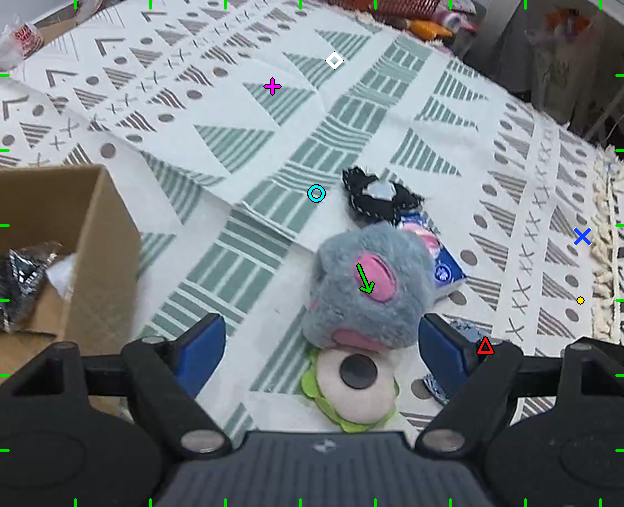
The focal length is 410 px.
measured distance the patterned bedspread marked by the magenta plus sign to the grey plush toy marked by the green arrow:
0.300 metres
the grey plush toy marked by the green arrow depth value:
0.213 metres
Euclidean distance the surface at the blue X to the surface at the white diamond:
0.367 metres
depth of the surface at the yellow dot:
0.342 metres
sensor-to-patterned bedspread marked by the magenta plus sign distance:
0.423 metres
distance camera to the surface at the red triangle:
0.100 metres
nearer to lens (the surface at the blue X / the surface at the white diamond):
The surface at the blue X
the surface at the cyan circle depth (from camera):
0.338 metres
